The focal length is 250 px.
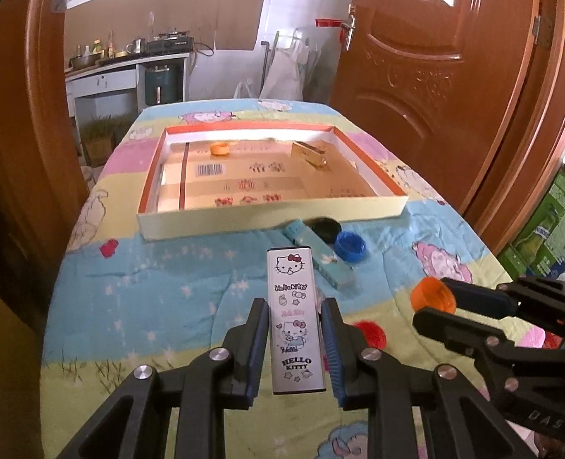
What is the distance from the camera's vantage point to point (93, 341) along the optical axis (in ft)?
0.452

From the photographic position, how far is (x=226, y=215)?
0.229 m

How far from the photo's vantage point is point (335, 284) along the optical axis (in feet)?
0.681

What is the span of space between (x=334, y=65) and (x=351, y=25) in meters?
0.637

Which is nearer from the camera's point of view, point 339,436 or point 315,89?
point 339,436

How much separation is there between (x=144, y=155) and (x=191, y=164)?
9.8cm

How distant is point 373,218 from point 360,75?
0.883 metres

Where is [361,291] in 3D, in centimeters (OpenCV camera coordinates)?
(6.9, 5.5, 21.0)

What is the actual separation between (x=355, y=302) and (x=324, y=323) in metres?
0.105

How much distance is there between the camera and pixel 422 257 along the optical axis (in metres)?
0.253

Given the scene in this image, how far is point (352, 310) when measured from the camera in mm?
196

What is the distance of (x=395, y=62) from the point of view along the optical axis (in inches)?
26.79

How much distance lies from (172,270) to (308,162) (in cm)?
25.1

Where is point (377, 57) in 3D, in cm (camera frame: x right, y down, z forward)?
(34.9, -66.4, 75.9)

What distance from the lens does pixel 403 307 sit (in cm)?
20.0

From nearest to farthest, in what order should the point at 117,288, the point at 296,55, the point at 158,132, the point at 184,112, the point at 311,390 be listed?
the point at 311,390, the point at 117,288, the point at 158,132, the point at 184,112, the point at 296,55

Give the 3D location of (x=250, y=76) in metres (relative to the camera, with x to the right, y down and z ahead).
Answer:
(-0.279, -1.278, 1.831)

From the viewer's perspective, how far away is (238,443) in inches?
4.37

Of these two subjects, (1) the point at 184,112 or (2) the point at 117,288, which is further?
(1) the point at 184,112

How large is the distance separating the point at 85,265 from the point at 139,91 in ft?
5.480

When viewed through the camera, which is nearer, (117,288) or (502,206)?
(117,288)

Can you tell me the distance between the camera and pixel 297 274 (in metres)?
0.132

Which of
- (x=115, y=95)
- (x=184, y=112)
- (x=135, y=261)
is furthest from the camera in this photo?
(x=115, y=95)
